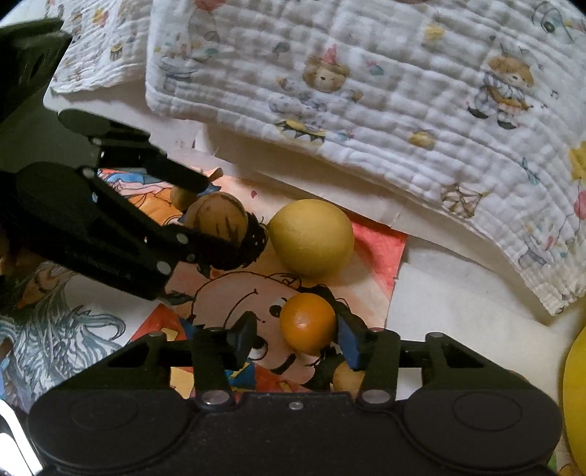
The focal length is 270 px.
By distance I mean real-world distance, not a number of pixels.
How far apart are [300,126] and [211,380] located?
0.558 feet

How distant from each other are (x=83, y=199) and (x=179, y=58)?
4.95 inches

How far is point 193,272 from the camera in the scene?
19.4cm

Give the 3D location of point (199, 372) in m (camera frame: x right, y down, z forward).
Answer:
(-0.026, 0.032, 0.066)

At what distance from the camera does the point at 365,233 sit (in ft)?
0.78

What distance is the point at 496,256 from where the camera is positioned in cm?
18.9

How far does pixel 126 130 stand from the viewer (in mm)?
157

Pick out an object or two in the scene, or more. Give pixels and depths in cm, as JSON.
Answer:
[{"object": "poster", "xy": [234, 286], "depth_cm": 19.2}, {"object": "small orange fruit", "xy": [307, 323], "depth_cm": 14.6}]

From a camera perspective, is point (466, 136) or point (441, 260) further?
point (441, 260)

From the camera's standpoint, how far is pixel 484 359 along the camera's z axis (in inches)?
2.58

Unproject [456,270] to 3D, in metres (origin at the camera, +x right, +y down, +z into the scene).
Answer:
(0.146, 0.017, 0.221)

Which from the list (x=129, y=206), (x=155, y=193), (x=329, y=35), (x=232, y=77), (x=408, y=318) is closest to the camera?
(x=129, y=206)

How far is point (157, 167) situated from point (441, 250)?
24.2 cm

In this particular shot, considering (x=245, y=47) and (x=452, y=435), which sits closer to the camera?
(x=452, y=435)

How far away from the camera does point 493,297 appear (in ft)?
0.69

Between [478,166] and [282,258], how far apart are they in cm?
15.4

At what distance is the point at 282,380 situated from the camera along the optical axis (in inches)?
5.67

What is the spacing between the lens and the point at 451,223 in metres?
0.19
